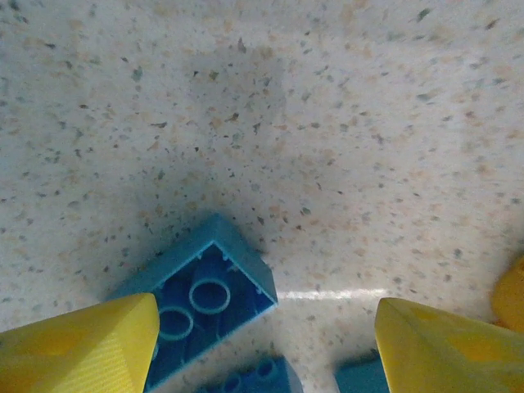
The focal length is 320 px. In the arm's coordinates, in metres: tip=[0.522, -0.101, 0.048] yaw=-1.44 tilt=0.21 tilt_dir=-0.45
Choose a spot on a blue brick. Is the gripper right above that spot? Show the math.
Blue brick: at (211, 284)
Where the gripper would land: (262, 293)
Offset right in the image: about -0.016 m
Offset up in the image: about -0.001 m
Image right, in the arm's axes = (cos(yaw), sin(yaw)) = (cos(-1.44), sin(-1.44)) = (0.130, -0.991)
Image up, in the arm's axes = (-sin(yaw), cos(yaw)) = (0.991, 0.130)
Move = offset right * image right + offset up * image up = -0.016 * (0.130, -0.991) + (-0.001) * (0.991, 0.130) = (-0.003, 0.016) m
New position = tip + move = (0.522, -0.101) + (-0.003, 0.016) = (0.519, -0.085) m
Distance to move = sqrt((-0.003)^2 + 0.016^2) = 0.016 m
Lined up (within 0.02 m)? 0.016 < 0.02, so yes
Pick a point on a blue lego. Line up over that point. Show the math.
Blue lego: at (273, 376)
Where the gripper would land: (262, 293)
Offset right in the image: about 0.006 m
Offset up in the image: about -0.052 m
Image right, in the arm's axes = (cos(yaw), sin(yaw)) = (cos(-1.44), sin(-1.44)) = (0.130, -0.991)
Image up, in the arm's axes = (-sin(yaw), cos(yaw)) = (0.991, 0.130)
Move = offset right * image right + offset up * image up = 0.006 * (0.130, -0.991) + (-0.052) * (0.991, 0.130) = (-0.051, -0.013) m
New position = tip + move = (0.522, -0.101) + (-0.051, -0.013) = (0.471, -0.114) m
Distance to move = sqrt((-0.051)^2 + (-0.013)^2) = 0.053 m
Lined up already (within 0.02 m)? 0.053 >= 0.02, so no
